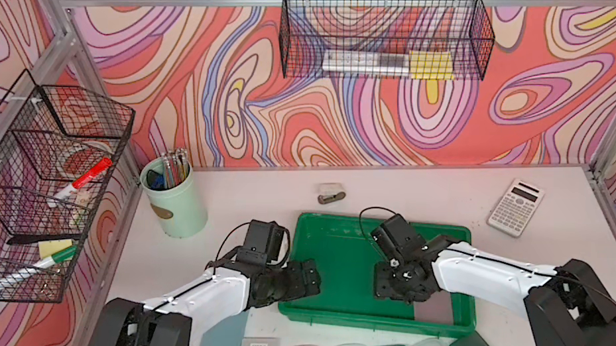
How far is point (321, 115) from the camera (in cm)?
115.4
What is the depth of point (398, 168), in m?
1.270
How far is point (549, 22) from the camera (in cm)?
98.5
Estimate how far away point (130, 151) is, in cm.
120.5
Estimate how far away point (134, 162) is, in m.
1.215
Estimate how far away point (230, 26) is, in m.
0.984
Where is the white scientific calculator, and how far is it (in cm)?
(518, 203), 114.1 cm
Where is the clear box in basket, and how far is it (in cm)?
(392, 63), 83.4 cm
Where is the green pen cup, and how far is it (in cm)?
(170, 187), 100.4 cm
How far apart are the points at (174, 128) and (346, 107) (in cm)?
41.9
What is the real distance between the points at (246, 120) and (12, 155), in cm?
50.7
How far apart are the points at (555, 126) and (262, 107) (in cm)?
70.8
